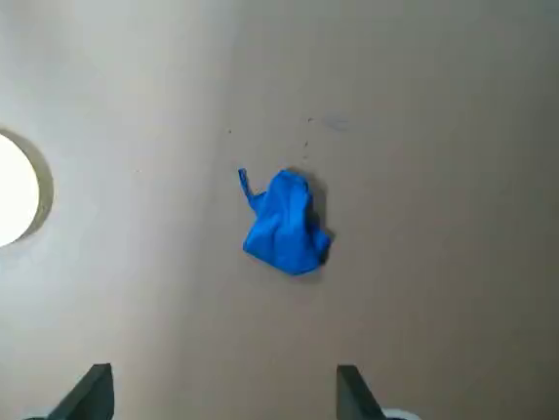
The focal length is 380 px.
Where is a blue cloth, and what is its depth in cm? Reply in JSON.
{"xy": [284, 238], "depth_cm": 55.4}
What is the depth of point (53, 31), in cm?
55.0
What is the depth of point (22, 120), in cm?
57.3
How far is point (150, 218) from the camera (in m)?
0.598
